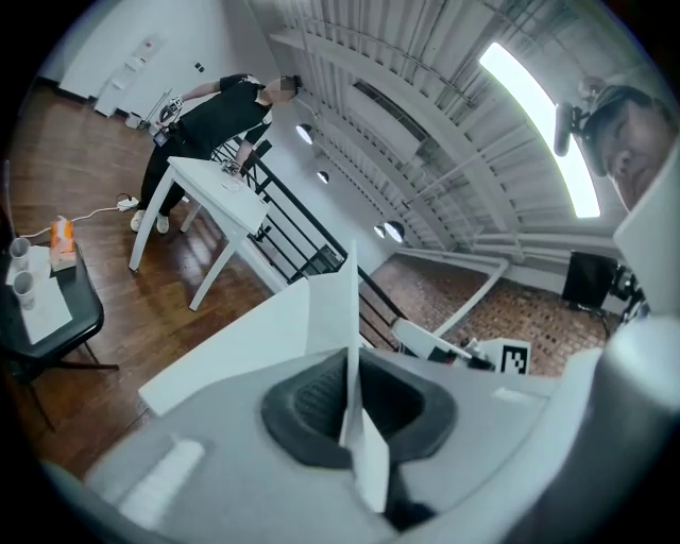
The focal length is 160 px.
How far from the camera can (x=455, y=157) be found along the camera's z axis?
1.371m

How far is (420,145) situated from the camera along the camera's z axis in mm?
1662

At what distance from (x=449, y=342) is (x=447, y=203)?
7.449 feet

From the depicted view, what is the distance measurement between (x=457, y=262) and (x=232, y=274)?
3583 millimetres

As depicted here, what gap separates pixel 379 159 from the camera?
9.712ft

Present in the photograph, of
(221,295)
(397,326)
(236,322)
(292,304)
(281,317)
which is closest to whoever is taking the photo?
(397,326)

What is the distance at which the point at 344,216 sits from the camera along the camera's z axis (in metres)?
5.717

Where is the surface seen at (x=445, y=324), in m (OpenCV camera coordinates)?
(1.210, 0.680, 1.724)

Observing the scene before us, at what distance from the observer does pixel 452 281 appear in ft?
8.256

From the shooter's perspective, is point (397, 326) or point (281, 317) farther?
point (281, 317)

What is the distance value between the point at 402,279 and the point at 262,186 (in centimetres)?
365.8

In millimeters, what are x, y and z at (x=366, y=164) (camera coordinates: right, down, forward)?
(528, -2956, 3984)

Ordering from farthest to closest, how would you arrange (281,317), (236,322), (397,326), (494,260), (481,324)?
(494,260) > (481,324) > (281,317) > (236,322) > (397,326)

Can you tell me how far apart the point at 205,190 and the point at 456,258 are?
3670mm

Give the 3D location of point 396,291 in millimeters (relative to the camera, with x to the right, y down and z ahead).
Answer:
(1212, 544, 3774)

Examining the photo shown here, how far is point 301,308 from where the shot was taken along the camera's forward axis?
0.604 m

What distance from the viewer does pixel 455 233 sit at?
3019 millimetres

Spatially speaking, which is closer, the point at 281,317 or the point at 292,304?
the point at 281,317

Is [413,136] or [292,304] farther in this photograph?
[413,136]

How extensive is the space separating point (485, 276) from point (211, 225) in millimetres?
3797

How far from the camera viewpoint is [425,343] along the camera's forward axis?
16.7 centimetres

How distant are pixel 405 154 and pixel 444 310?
240.2cm

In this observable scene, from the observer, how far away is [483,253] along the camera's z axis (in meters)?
2.244
